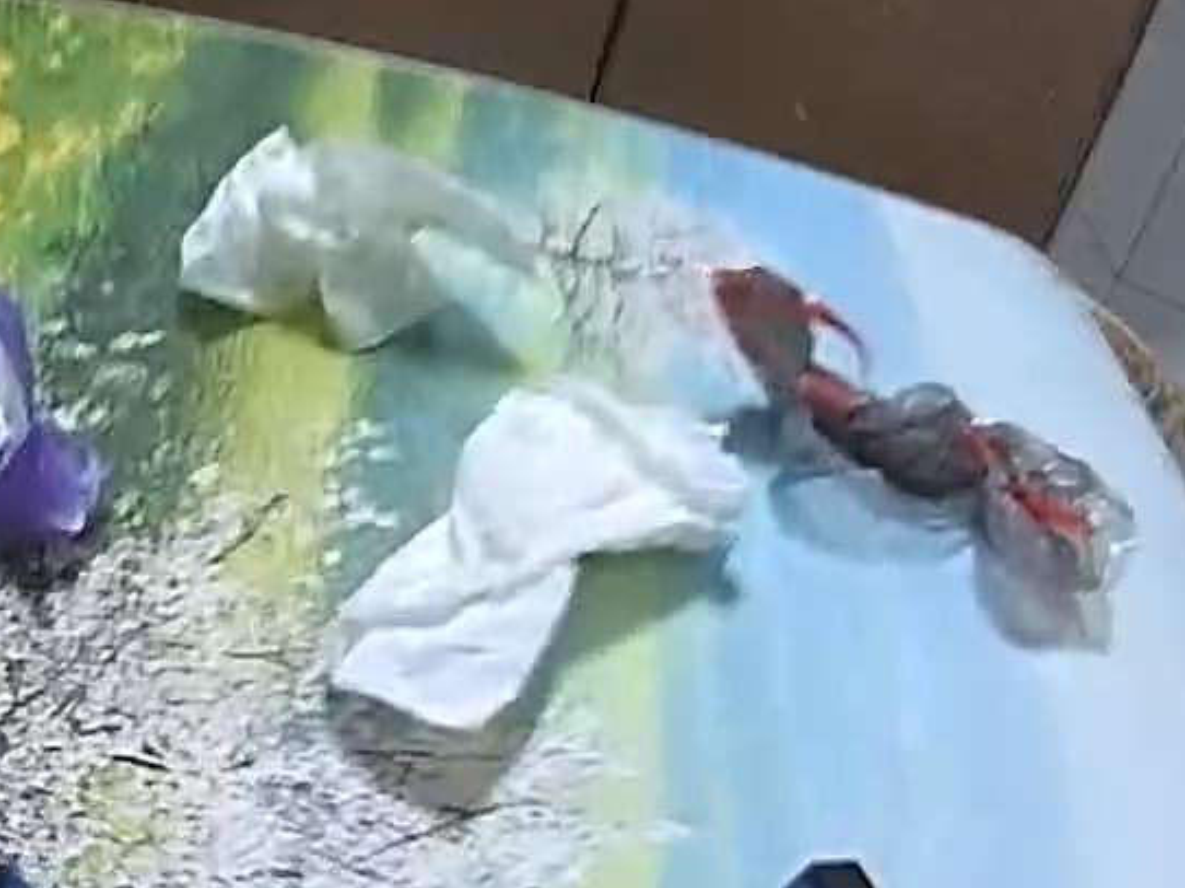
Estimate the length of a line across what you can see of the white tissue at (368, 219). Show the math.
Actual span: about 4.8 cm
Endpoints: (330, 331), (392, 151)
Span in the image = sqrt((392 - 330)^2 + (331 - 151)^2) = 190 px
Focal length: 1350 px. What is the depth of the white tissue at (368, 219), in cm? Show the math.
Distance from the camera = focal length * actual span / span in the image = 1350 * 4.8 / 190 = 34.1 cm
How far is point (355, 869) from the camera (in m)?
0.222
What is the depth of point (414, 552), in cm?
27.8
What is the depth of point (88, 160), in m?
0.392
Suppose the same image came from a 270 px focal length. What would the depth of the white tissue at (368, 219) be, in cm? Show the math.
Distance from the camera = focal length * actual span / span in the image = 270 * 4.8 / 190 = 6.8 cm
